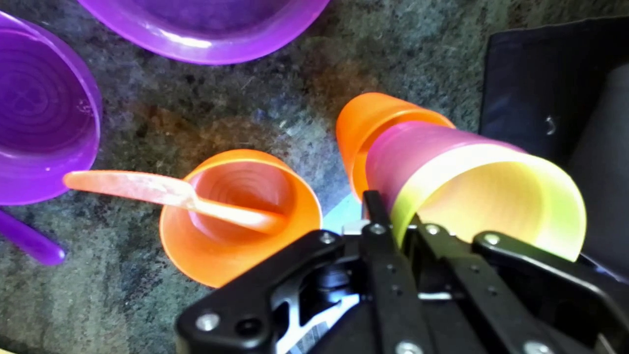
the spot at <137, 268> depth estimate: 13.0 in
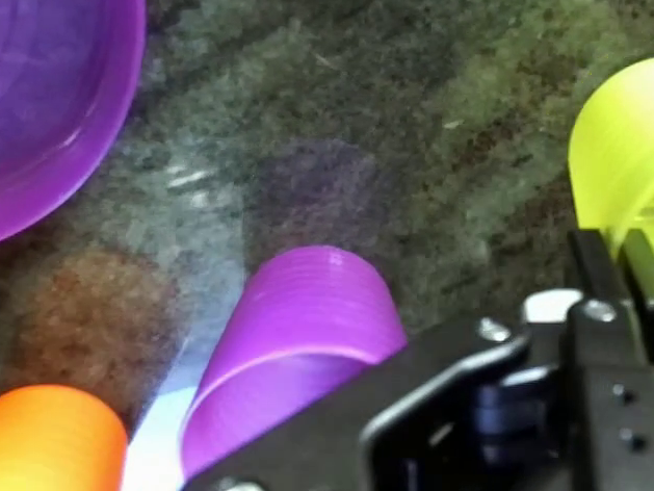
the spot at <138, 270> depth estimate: 12.0 in
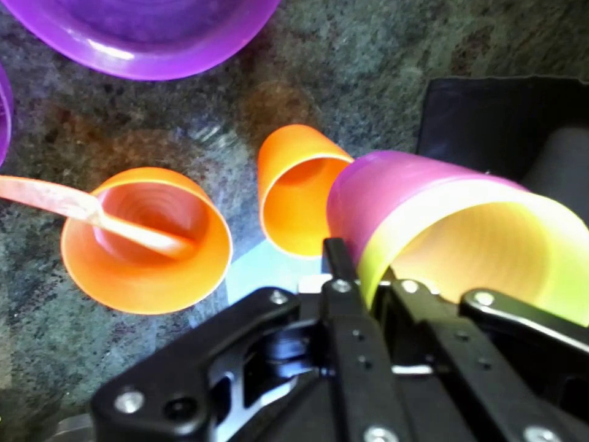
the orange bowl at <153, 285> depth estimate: 14.5 in
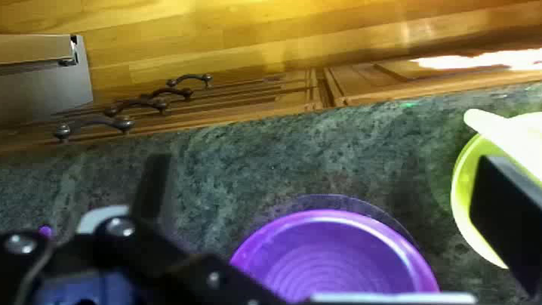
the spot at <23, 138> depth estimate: 25.6 in
